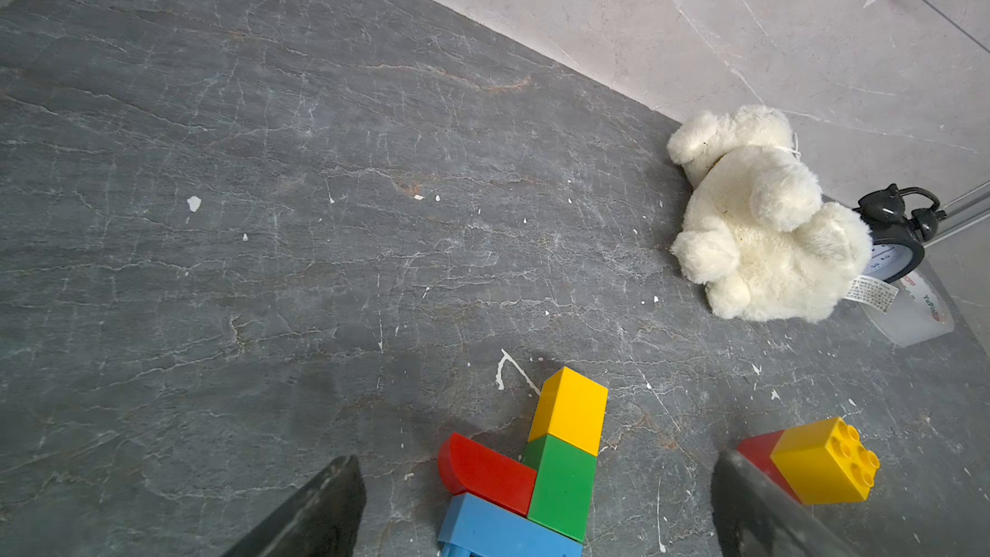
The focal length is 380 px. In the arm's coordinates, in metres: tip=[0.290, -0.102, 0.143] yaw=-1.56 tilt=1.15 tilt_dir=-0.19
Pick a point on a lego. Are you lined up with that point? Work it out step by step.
Lego: pixel (495, 542)
Spot straight below the gripper: (445, 519)
Offset right in the picture ≈ 0.022 m
Offset up in the picture ≈ -0.008 m
Picture right, in the arm's axes = (cos(yaw), sin(yaw)) = (cos(-1.56), sin(-1.56)) = (0.011, -1.000)
Picture up, in the arm's axes = (-sin(yaw), cos(yaw)) = (1.000, 0.011)
Move = offset right * picture right + offset up * picture up = 0.022 * (0.011, -1.000) + (-0.008) * (1.000, 0.011) = (-0.008, -0.022) m
Target = tip + move = (0.290, -0.102) + (-0.008, -0.022) = (0.282, -0.124) m
Distance to move = sqrt((-0.008)^2 + (-0.022)^2) = 0.023 m
Lined up (within 0.02 m)? 0.023 >= 0.02, so no
